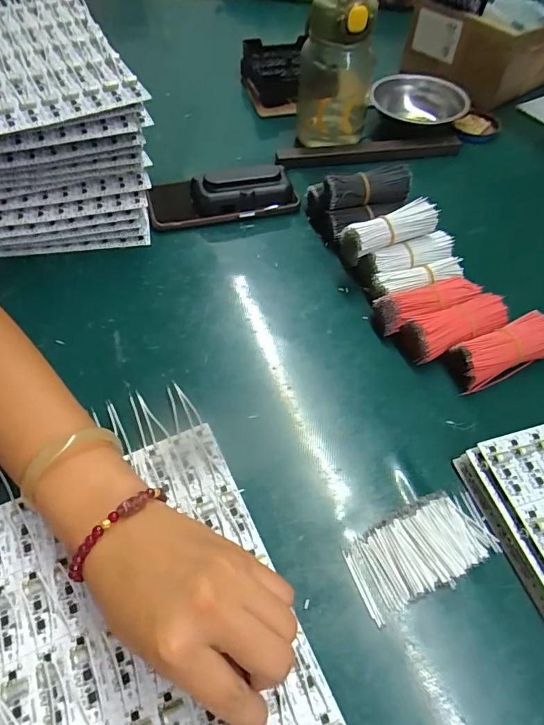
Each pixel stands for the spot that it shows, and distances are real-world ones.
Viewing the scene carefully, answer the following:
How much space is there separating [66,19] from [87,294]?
0.961 feet

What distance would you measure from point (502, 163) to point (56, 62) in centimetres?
52.0

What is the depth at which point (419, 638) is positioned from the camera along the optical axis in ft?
0.86

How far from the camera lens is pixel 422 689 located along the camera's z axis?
245 millimetres

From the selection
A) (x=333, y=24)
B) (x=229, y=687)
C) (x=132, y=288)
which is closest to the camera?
(x=229, y=687)

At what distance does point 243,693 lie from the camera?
0.679 ft

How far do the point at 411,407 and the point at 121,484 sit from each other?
0.23 m

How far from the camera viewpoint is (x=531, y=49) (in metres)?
0.58

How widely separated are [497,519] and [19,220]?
0.48 meters

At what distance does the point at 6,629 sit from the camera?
0.25m

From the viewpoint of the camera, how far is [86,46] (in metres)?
0.43

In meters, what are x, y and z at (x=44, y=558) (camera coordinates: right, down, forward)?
(-0.144, 0.124, 0.276)

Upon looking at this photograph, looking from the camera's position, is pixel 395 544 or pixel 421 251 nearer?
pixel 395 544

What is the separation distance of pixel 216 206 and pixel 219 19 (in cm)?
73.1

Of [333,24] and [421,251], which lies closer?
[421,251]

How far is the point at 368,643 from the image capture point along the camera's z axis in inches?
10.25

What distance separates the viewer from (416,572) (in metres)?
0.28

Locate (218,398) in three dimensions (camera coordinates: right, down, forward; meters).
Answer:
(-0.043, 0.030, 0.356)

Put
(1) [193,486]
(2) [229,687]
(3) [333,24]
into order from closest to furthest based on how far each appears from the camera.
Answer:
(2) [229,687]
(1) [193,486]
(3) [333,24]

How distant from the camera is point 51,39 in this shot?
435 millimetres

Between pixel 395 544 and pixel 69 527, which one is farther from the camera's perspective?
pixel 395 544

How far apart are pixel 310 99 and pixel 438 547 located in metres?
0.55

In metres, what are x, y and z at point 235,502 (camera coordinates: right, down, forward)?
(-0.025, 0.096, 0.300)
